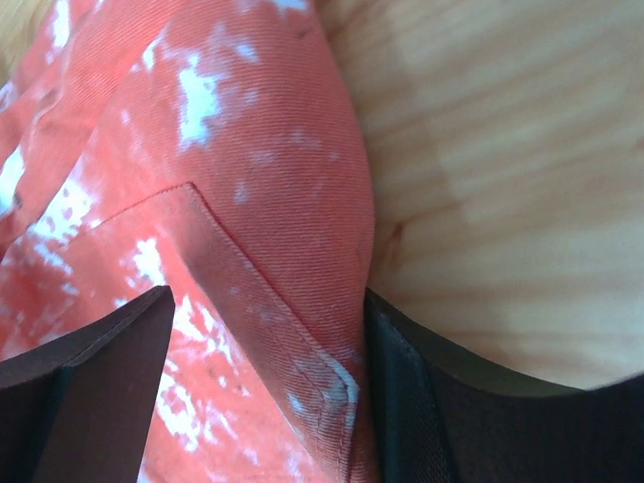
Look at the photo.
The camera is separated from the red cloth at x=187, y=151 by 127 millimeters.
The distance between the lens and point x=159, y=202 is 139 millimeters.
The depth of point x=45, y=188 is 182 millimeters.
Judging by eye, point x=229, y=265 is 124 millimeters from the camera.
